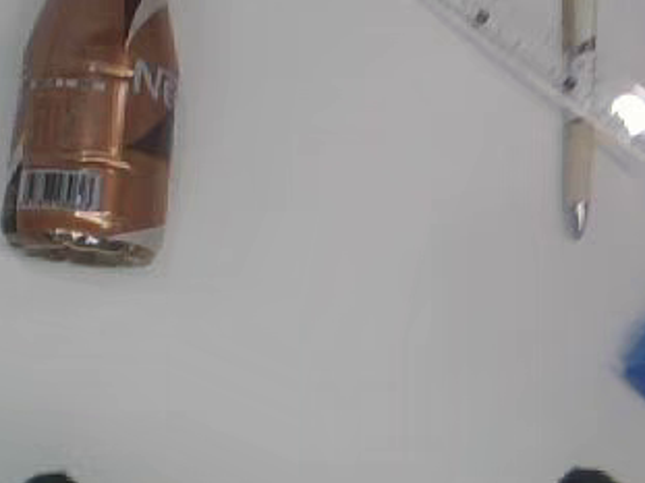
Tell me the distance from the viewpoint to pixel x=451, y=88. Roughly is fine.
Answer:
46 cm from the camera.
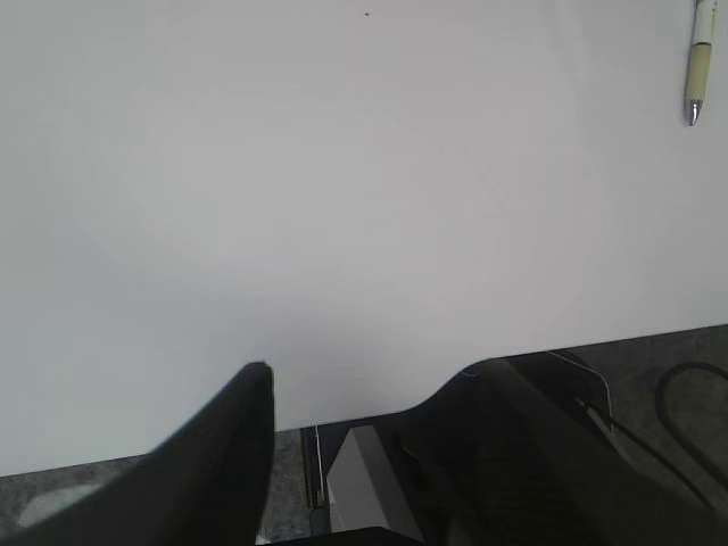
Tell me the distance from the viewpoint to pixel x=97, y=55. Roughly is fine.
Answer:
33 cm from the camera.
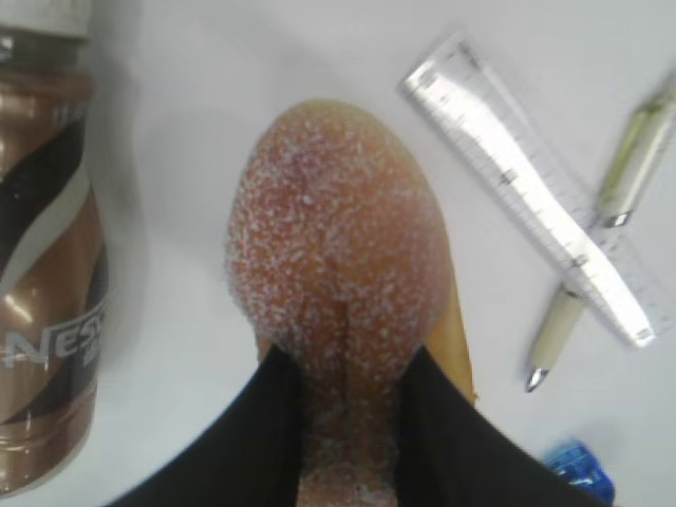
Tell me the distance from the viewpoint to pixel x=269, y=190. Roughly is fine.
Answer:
10 cm from the camera.
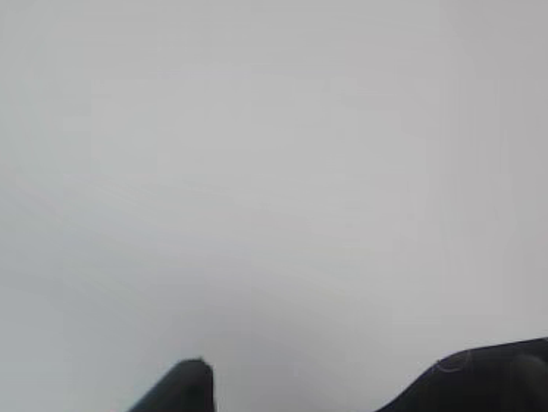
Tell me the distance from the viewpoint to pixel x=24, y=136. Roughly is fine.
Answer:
34 cm from the camera.
